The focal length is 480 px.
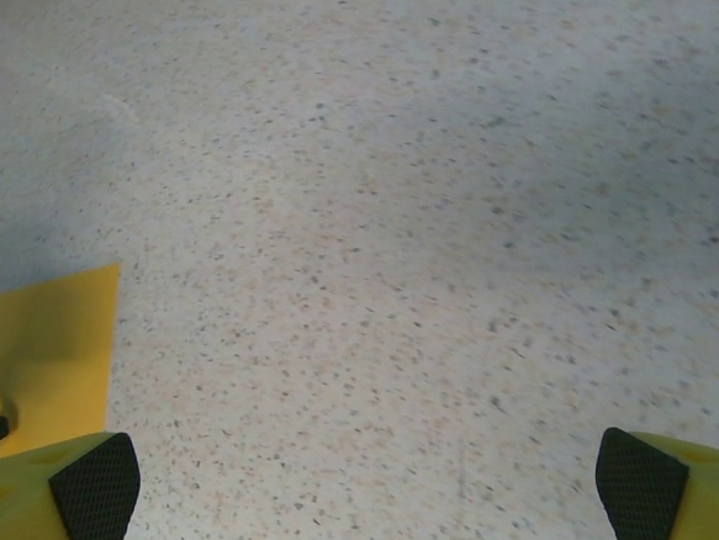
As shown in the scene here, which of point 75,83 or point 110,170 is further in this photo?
point 75,83

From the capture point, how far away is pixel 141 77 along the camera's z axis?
0.390m

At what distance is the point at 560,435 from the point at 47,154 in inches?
18.63

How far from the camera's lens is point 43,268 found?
398 millimetres

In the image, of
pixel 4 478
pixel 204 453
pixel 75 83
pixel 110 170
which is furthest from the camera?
pixel 75 83

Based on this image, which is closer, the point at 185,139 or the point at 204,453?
the point at 204,453

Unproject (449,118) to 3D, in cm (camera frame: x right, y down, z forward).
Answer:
(4.5, -7.6, 24.2)

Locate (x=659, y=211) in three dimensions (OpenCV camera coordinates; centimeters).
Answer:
(11.7, -2.3, 18.7)

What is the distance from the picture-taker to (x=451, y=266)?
224 mm

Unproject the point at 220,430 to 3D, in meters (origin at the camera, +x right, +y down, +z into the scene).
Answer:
(-0.078, 0.090, 0.269)

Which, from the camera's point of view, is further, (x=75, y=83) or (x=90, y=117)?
(x=75, y=83)

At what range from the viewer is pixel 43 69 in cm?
48.2

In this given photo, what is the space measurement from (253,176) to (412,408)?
172mm

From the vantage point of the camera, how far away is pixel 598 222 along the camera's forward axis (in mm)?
197

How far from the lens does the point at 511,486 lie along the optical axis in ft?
0.625

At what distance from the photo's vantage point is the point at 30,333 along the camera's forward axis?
386mm

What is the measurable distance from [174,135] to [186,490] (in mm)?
239

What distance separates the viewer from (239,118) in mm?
319

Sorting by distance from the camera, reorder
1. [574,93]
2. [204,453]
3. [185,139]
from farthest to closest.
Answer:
1. [185,139]
2. [204,453]
3. [574,93]

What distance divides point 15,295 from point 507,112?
0.420 metres

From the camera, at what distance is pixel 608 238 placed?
19.4cm

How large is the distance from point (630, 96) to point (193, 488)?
11.58 inches

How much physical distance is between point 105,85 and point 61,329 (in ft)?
0.691
